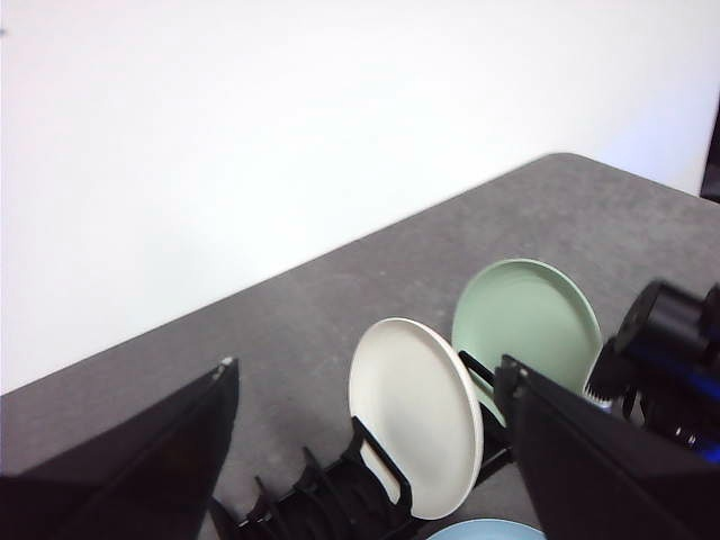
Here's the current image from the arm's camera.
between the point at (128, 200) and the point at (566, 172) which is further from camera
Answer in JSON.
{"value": "point at (566, 172)"}

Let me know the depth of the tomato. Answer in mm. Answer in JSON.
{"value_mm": null}

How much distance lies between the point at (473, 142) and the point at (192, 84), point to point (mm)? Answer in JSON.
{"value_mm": 555}

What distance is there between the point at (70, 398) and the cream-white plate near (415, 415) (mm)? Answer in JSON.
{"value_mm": 540}

